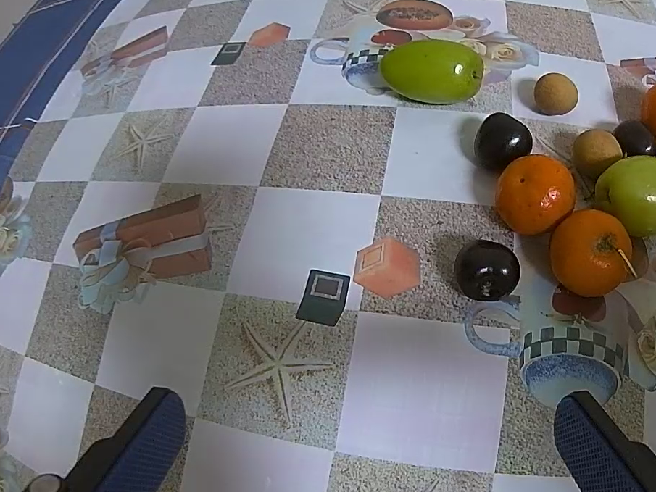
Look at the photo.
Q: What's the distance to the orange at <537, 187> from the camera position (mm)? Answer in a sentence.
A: The orange at <537, 187> appears at a camera distance of 181 mm.
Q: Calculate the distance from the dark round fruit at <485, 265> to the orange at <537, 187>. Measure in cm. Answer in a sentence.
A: The dark round fruit at <485, 265> and the orange at <537, 187> are 4.2 cm apart.
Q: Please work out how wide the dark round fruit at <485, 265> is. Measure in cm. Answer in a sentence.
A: Edge to edge, the dark round fruit at <485, 265> spans 2.7 cm.
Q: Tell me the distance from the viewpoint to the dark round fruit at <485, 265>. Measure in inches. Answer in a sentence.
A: The estimated depth of the dark round fruit at <485, 265> from the camera is 7.0 in.
